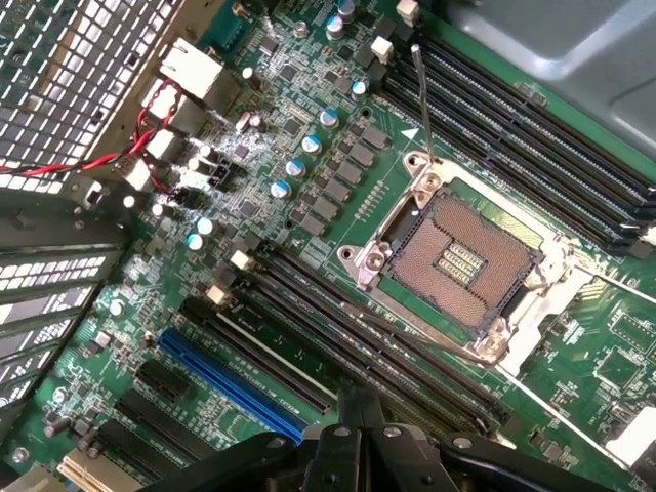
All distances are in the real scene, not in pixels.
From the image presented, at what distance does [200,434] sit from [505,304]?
16.9cm

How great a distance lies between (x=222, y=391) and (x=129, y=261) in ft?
0.273

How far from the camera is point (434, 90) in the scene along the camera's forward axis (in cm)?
18.9

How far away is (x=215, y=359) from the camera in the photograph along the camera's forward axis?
0.209 meters

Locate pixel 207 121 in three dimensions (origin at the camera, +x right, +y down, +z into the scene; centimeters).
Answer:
(-6.1, -6.6, 20.4)

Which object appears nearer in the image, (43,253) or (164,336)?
(43,253)

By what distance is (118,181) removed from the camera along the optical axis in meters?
0.196

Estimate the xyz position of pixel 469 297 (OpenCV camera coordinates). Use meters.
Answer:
(0.069, 0.023, 0.195)

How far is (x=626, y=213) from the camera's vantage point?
0.188 m

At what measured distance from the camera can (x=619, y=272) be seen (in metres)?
0.191

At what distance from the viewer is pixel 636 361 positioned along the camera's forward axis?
0.192 m

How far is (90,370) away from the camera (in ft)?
0.706

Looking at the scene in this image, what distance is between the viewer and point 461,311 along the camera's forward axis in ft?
0.642

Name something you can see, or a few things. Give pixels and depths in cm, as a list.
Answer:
- bare CPU socket (461, 267): 19.6 cm

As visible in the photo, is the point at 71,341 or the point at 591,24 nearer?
the point at 591,24

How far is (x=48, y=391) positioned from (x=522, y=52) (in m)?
0.296

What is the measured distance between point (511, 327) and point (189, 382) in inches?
6.50
